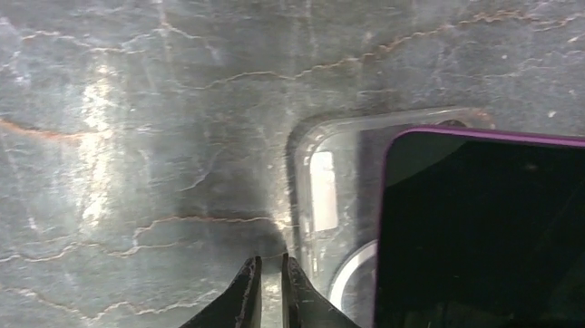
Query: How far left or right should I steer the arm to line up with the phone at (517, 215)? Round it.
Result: 3 in right
